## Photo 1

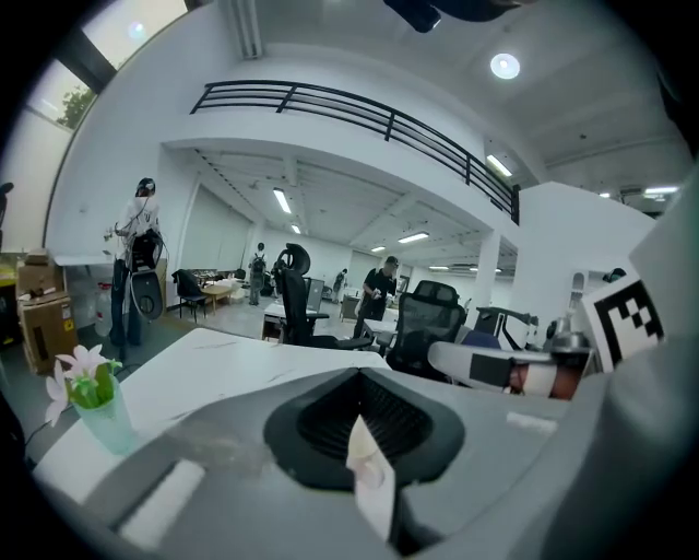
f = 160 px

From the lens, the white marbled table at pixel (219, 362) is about 0.34 metres away.
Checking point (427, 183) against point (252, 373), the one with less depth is point (252, 373).
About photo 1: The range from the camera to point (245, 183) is 2.93 metres.
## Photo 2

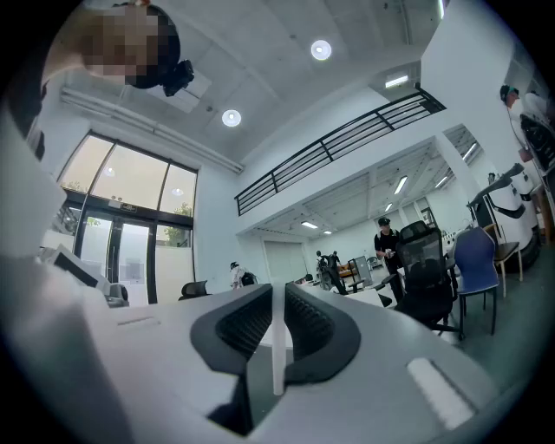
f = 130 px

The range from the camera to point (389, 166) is 2.36 metres.
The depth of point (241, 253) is 3.67 metres.
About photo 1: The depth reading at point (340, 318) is 4.60 metres.
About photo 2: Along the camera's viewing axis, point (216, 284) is 2.75 metres out.
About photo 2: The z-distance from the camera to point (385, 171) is 2.53 metres.
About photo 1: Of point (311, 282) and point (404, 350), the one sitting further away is point (311, 282).
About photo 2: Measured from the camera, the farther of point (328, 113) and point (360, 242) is point (360, 242).
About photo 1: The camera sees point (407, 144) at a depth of 1.87 metres.
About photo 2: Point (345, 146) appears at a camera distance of 2.41 metres.
